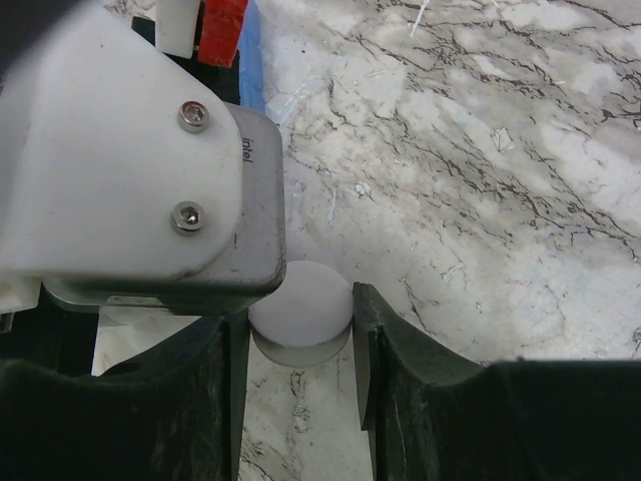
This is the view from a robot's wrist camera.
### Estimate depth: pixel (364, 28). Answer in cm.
21cm

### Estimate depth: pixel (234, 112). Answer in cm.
8cm

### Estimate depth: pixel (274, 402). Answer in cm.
20cm

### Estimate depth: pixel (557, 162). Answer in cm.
17cm

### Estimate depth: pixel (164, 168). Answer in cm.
7cm

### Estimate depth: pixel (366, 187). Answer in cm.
20cm

